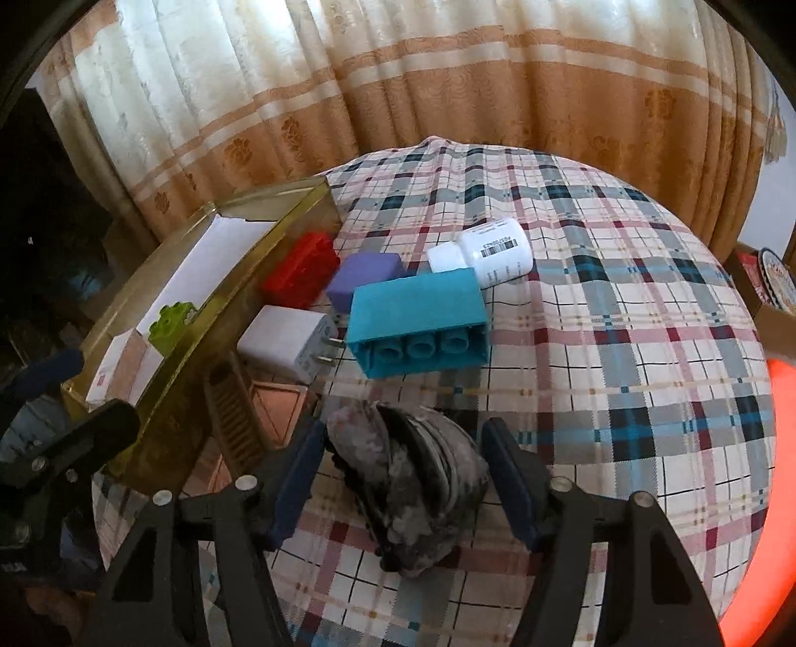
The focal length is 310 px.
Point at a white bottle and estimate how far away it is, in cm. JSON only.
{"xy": [496, 248], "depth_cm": 15.1}
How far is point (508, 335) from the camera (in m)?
0.153
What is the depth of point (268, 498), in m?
0.068
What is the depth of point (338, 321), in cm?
19.0
